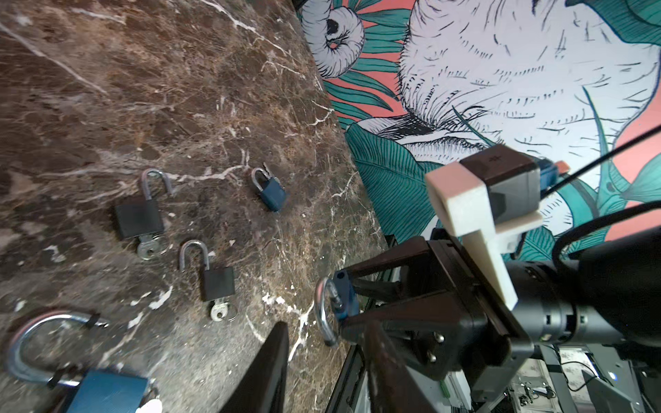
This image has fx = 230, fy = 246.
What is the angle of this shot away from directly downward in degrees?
60
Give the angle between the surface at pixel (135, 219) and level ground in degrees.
3
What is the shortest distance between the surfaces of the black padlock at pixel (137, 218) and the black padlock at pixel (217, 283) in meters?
0.023
